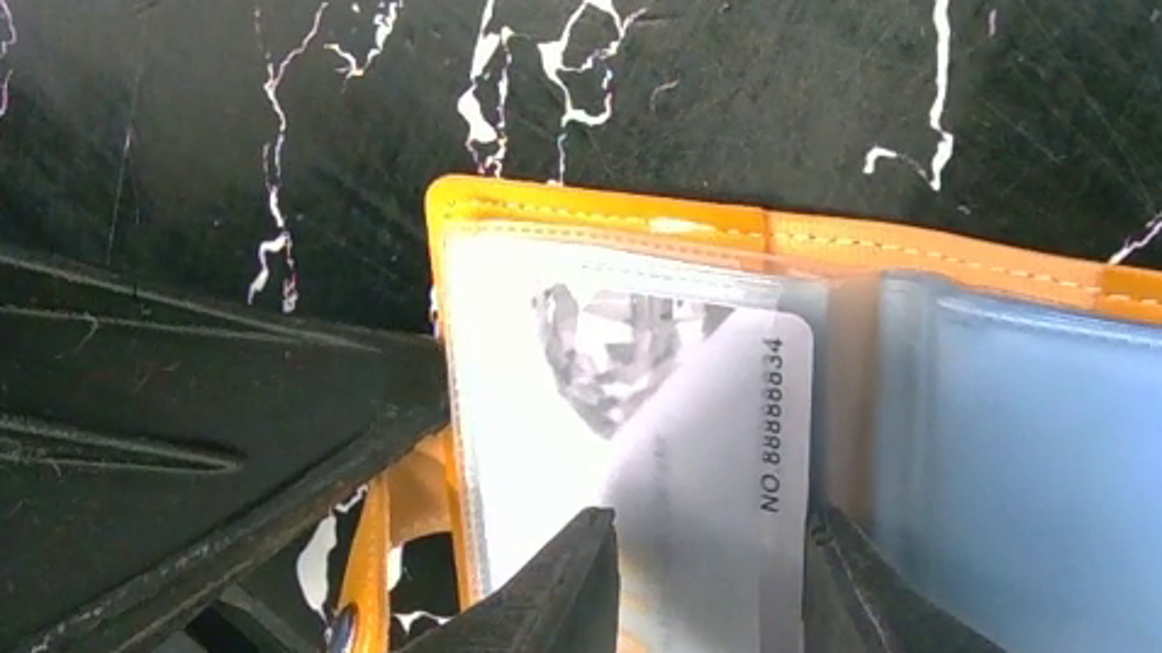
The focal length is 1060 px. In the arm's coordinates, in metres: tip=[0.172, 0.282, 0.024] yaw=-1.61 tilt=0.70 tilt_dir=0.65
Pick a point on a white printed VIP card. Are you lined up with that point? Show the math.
White printed VIP card: at (629, 356)
Going straight down, the gripper lands at: (709, 526)
Offset right in the picture ≈ -0.011 m
Offset up in the picture ≈ 0.024 m
Picture right, in the arm's axes = (cos(yaw), sin(yaw)) = (cos(-1.61), sin(-1.61)) = (-0.039, -0.999)
Picture up, in the arm's axes = (-sin(yaw), cos(yaw)) = (0.999, -0.039)
Move = offset right × picture right + offset up × picture up = -0.011 × (-0.039, -0.999) + 0.024 × (0.999, -0.039) = (0.024, 0.010) m
New position = tip + move = (0.172, 0.282) + (0.024, 0.010) = (0.196, 0.292) m
Length of the move = √(0.024² + 0.010²) = 0.026 m
Lined up (within 0.02 m)? 0.026 ≥ 0.02, so no
